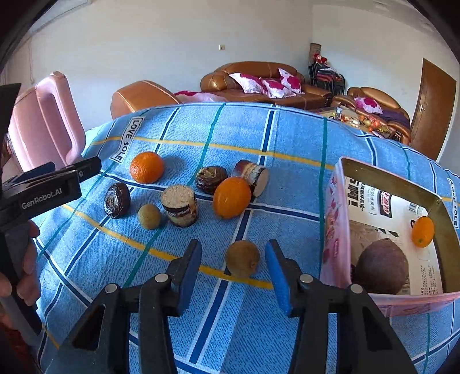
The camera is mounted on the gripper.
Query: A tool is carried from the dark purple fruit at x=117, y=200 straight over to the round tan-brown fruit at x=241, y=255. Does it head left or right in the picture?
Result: right
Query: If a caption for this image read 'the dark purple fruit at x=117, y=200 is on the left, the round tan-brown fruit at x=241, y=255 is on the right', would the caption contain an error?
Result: no
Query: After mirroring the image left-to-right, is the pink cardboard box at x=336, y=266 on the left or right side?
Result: left
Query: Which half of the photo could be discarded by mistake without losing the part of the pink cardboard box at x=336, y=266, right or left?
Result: left
